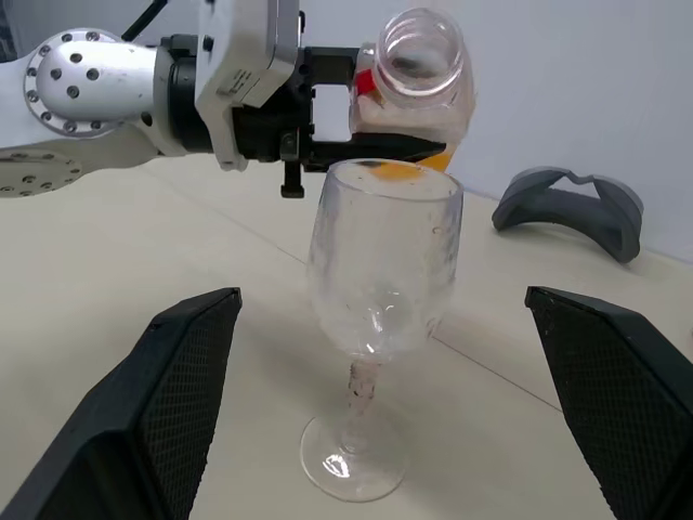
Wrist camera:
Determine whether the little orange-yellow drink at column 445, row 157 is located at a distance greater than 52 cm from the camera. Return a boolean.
False
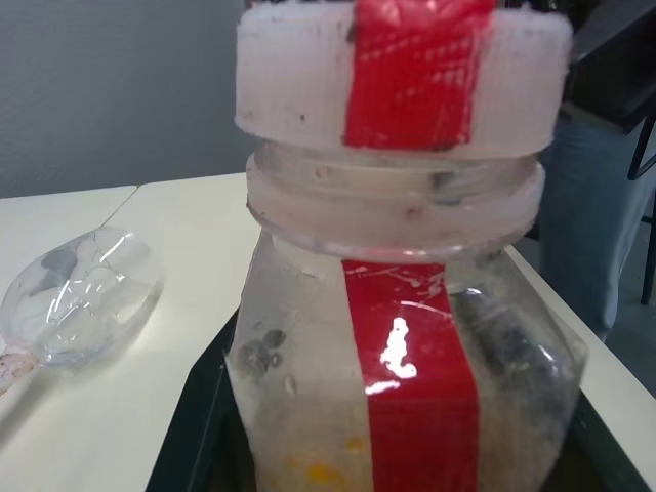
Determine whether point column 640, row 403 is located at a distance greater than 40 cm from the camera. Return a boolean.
False
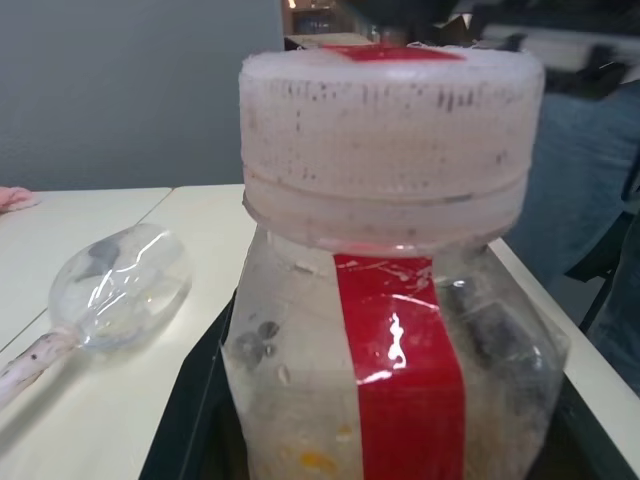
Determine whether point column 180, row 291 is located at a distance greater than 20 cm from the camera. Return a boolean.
True
